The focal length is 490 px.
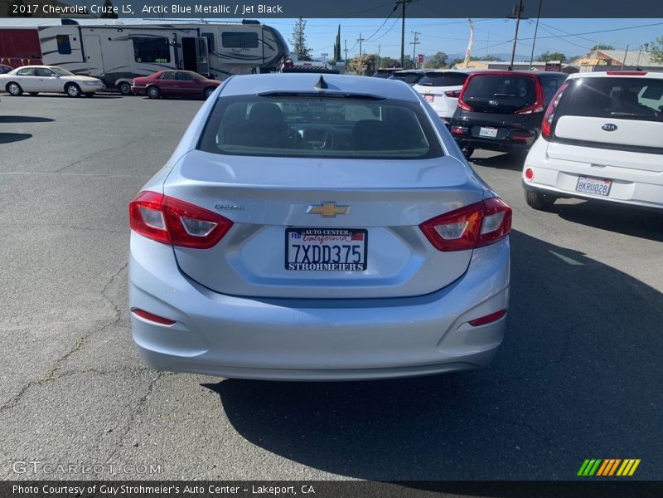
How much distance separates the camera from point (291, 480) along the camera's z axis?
2.27 meters

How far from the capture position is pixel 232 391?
287 centimetres

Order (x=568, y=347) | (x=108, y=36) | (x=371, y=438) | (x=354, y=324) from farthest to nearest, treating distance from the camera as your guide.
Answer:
(x=108, y=36)
(x=568, y=347)
(x=371, y=438)
(x=354, y=324)

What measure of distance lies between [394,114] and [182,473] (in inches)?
90.9

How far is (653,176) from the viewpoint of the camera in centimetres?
520

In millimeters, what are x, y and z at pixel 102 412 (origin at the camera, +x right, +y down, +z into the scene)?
(-1226, 876, 2631)

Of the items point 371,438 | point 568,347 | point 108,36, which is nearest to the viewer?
point 371,438

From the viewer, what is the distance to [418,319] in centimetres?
218

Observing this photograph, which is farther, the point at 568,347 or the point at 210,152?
the point at 568,347

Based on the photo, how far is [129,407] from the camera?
8.78 feet

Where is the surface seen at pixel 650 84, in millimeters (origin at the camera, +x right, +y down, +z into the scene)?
(3535, -1820, 5441)

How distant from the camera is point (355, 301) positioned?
2.20m

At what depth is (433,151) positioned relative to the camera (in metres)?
2.73

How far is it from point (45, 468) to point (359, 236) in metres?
1.80

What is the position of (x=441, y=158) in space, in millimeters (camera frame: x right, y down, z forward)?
(589, -487, 2639)

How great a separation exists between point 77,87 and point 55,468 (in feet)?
88.1

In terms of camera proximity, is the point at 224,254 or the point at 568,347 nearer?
the point at 224,254

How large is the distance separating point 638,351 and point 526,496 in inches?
68.4

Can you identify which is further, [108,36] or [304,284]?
[108,36]

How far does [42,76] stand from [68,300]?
25.9 metres

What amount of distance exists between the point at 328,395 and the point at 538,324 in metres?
1.78

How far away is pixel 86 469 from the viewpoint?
7.48 ft

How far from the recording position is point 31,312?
144 inches
